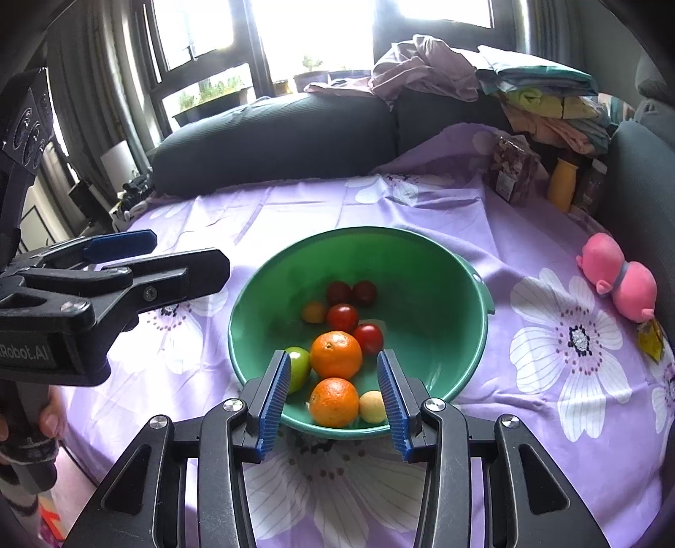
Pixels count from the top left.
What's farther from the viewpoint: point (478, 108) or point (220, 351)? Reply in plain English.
In this photo, of point (478, 108) and point (220, 351), the more distant one is point (478, 108).
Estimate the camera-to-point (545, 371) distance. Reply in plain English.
The distance from the camera to point (545, 371) is 0.20 metres.
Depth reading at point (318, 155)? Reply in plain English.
The camera is separated from point (318, 155) by 0.55 metres.
